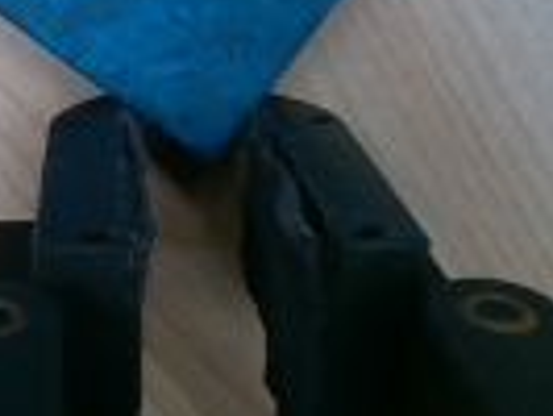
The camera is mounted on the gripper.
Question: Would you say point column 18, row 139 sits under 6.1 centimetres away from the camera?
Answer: No

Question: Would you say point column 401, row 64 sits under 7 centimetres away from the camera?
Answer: No

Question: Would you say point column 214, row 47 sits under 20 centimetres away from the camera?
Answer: Yes

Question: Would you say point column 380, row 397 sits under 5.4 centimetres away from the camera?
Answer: No

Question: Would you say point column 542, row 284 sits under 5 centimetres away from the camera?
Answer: No

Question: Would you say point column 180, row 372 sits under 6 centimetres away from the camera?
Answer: No

